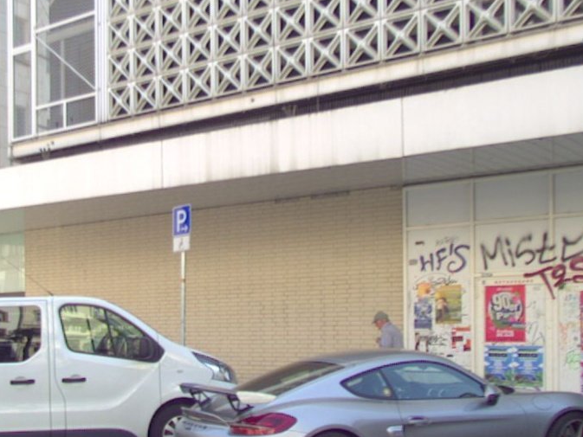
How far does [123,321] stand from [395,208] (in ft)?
21.7

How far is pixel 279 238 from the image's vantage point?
15.7m

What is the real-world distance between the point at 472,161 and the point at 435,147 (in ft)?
8.74

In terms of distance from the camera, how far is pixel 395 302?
14.5 metres

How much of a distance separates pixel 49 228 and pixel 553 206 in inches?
406

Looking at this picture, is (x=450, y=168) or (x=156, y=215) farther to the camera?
(x=156, y=215)

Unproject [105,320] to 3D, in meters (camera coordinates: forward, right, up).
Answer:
(10.95, -2.40, -1.27)

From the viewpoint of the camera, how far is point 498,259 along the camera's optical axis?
45.2ft

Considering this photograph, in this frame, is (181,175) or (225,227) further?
(225,227)

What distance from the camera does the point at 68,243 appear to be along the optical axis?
18378mm

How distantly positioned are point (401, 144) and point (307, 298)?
4.33 meters

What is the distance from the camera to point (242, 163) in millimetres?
13035

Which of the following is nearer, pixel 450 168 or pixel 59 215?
pixel 450 168

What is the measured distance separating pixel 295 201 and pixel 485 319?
3903 millimetres

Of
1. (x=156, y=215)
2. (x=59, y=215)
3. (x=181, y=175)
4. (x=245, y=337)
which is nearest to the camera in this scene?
(x=181, y=175)

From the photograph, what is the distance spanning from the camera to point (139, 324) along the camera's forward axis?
9.40 metres

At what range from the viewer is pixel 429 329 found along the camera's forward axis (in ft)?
46.5

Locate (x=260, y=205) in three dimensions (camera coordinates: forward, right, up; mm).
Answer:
(15990, -582, 227)

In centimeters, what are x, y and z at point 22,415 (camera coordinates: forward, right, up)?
(878, -285, -203)

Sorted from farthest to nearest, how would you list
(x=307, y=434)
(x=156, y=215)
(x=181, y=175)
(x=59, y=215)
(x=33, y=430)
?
(x=59, y=215), (x=156, y=215), (x=181, y=175), (x=33, y=430), (x=307, y=434)

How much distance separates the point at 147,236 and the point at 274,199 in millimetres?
3067

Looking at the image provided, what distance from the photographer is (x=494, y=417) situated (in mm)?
7592

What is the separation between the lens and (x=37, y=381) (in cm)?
887
